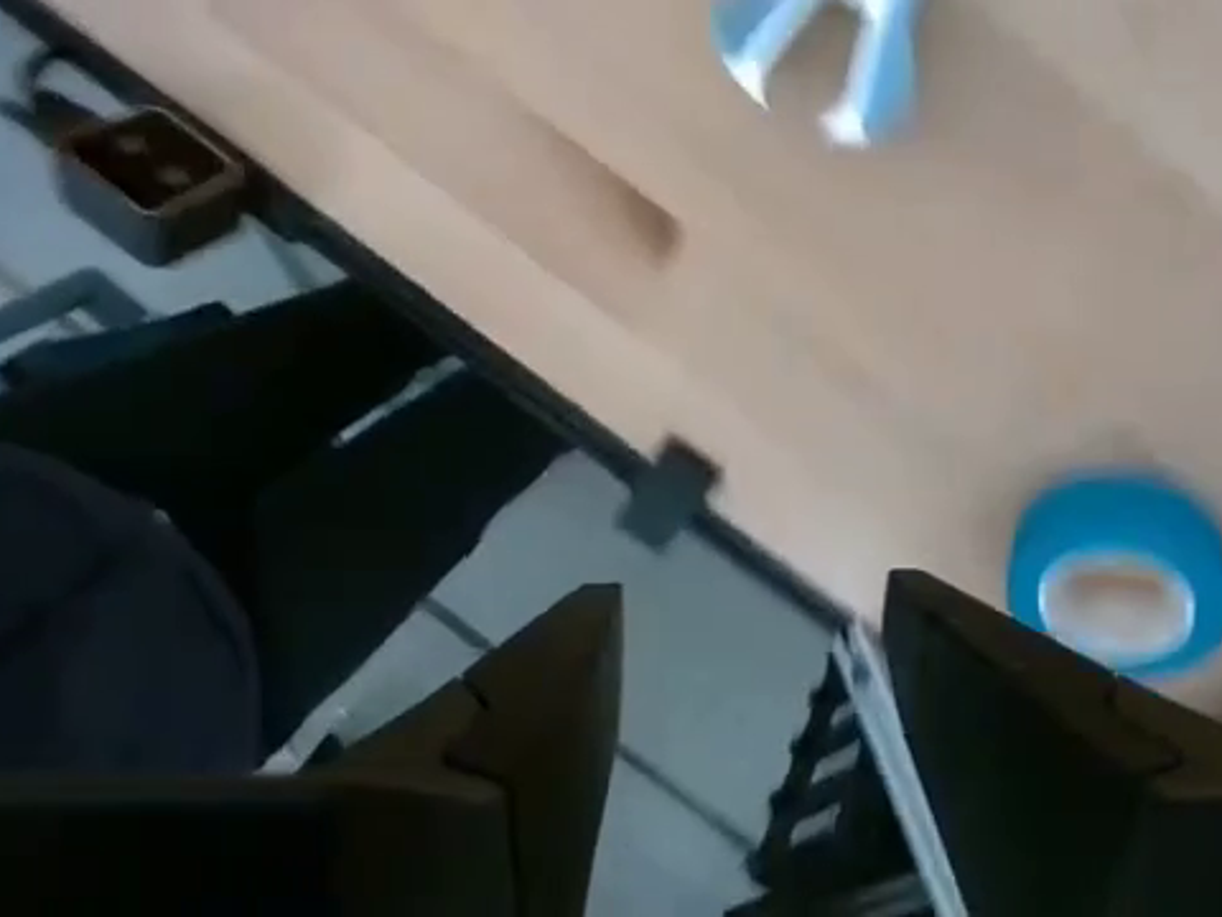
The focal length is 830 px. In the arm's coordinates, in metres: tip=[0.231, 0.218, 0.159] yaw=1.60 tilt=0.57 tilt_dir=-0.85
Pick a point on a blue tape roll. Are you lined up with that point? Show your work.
Blue tape roll: at (1113, 513)
Spot straight below the gripper: (982, 182)
Offset right in the image ≈ 0.061 m
Offset up in the image ≈ -0.085 m
Image right, in the arm's axes = (cos(yaw), sin(yaw)) = (cos(1.60), sin(1.60)) = (-0.029, 1.000)
Image up, in the arm's axes = (-sin(yaw), cos(yaw)) = (-1.000, -0.029)
Move = offset right × image right + offset up × image up = 0.061 × (-0.029, 1.000) + (-0.085) × (-1.000, -0.029) = (0.083, 0.063) m
Target = tip + move = (0.231, 0.218) + (0.083, 0.063) = (0.314, 0.281) m
Length of the move = √(0.083² + 0.063²) = 0.104 m
Lined up (within 0.02 m)? 0.104 ≥ 0.02, so no
